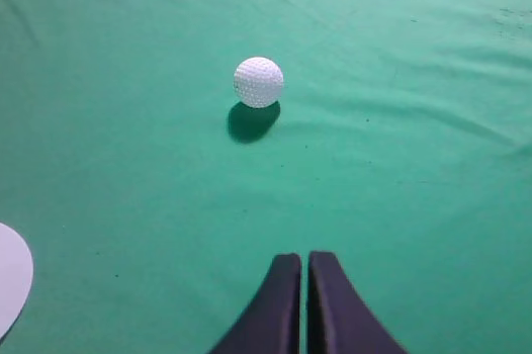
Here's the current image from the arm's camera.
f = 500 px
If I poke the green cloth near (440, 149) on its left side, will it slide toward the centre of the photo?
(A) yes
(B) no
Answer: (B) no
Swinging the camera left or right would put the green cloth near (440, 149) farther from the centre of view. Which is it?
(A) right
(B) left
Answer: (B) left
